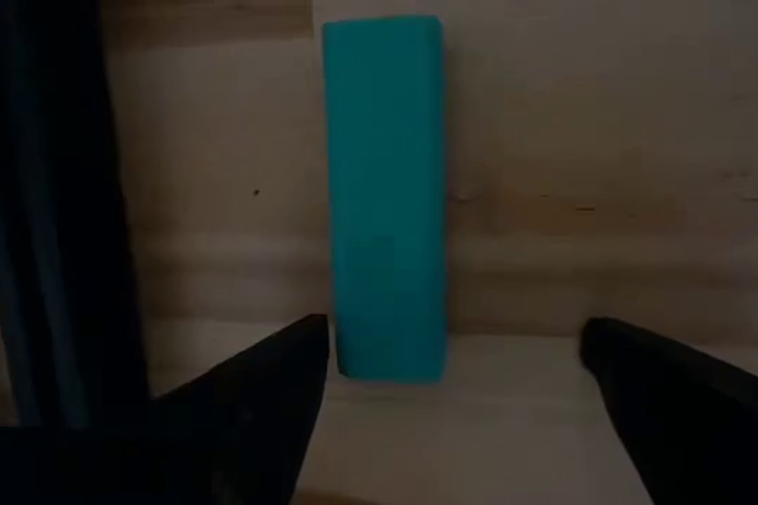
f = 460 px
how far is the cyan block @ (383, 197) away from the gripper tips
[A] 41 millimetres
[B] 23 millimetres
A
